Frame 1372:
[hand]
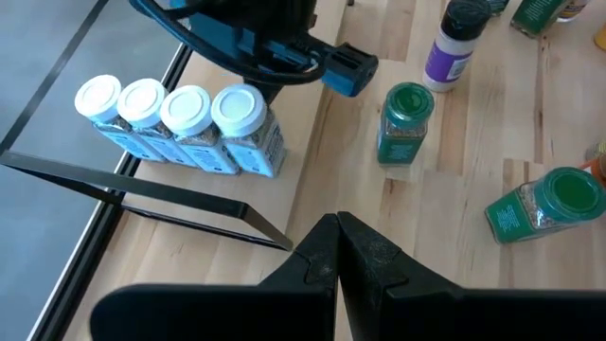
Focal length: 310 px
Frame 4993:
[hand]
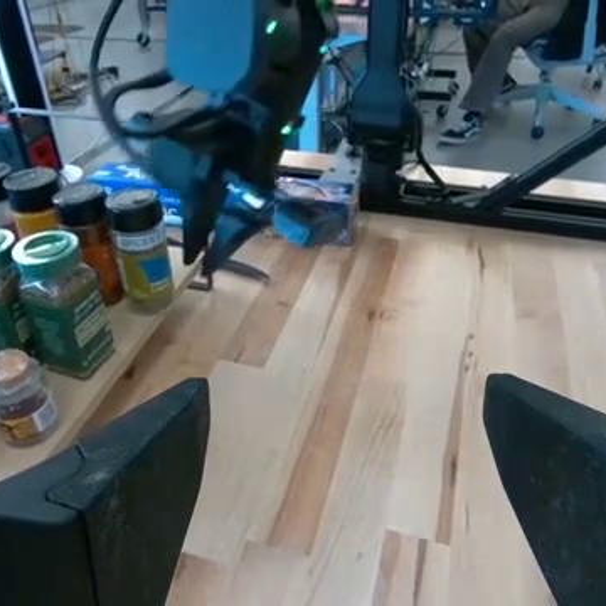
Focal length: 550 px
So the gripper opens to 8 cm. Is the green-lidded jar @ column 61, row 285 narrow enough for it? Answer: Yes.
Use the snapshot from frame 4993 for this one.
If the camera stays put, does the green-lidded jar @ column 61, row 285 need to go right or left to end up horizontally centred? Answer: Right.
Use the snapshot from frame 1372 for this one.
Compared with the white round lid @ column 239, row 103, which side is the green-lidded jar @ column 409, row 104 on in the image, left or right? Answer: Right.
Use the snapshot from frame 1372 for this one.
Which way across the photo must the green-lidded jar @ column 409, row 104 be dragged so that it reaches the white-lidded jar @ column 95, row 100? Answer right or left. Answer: Left.
